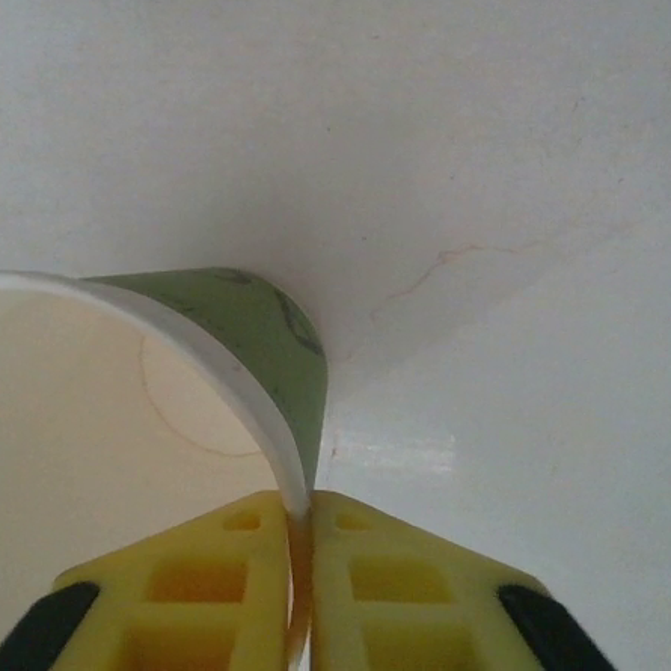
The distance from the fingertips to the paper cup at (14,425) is 0.078 m.
